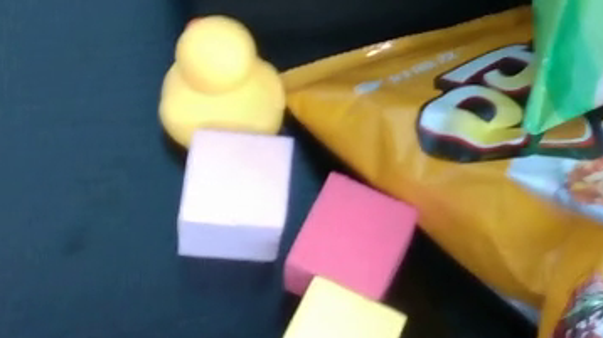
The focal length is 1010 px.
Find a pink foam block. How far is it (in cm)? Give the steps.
Pixel: (354, 239)
Opposite edges: (301, 226), (396, 269)
Span in the image = sqrt((396 - 301)**2 + (269 - 226)**2) = 104 px
Physical span ~ 3.8 cm
Depth = focal length * physical span / span in the image = 1010 * 3.8 / 104 = 36.9 cm
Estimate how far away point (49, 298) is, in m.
0.369
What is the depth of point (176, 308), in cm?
37.7
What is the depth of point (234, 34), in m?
0.396
